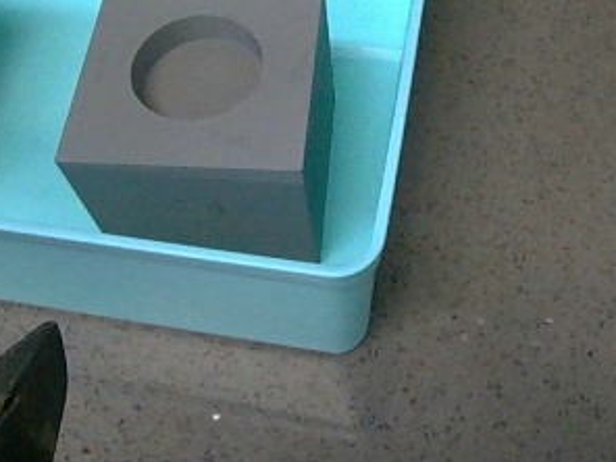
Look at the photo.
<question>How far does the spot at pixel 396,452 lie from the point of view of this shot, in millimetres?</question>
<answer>317 millimeters</answer>
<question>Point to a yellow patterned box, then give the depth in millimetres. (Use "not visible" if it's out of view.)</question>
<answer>not visible</answer>
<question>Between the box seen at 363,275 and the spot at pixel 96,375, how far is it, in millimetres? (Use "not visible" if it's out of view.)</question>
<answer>145 millimeters</answer>
